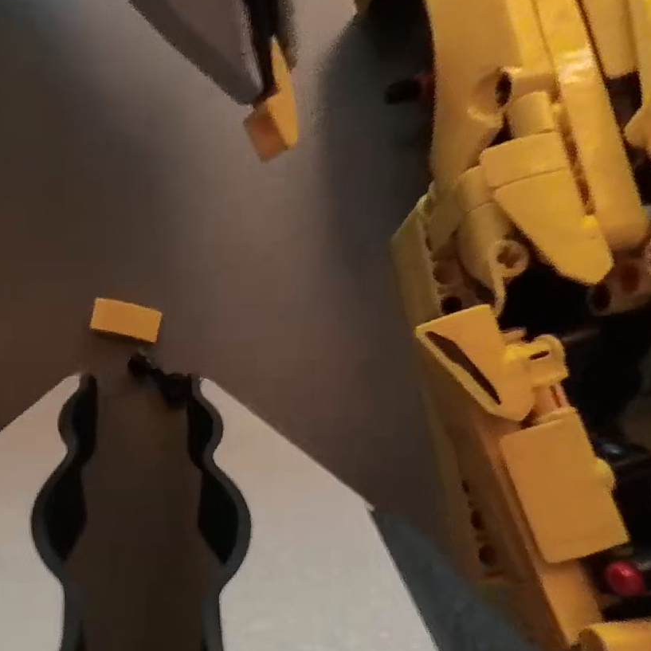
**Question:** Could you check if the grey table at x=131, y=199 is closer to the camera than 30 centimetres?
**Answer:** Yes

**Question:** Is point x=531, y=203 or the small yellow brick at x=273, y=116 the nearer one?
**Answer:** Looks like the small yellow brick at x=273, y=116.

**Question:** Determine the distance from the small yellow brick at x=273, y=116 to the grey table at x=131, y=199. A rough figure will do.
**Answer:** Just about 7 centimetres.

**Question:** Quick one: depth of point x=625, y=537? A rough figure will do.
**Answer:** About 12 centimetres.

